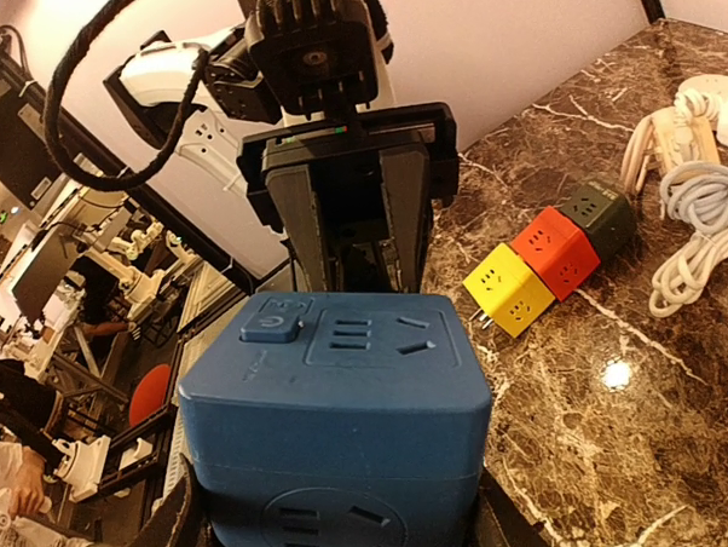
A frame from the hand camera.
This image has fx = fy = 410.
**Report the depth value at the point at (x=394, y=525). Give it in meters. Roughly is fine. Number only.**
0.07

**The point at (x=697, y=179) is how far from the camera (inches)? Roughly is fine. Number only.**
10

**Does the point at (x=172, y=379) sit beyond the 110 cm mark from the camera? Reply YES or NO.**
NO.

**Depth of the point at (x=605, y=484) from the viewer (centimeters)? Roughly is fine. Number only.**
26

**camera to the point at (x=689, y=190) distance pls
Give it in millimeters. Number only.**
258

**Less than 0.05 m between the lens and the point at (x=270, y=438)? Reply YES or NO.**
NO.

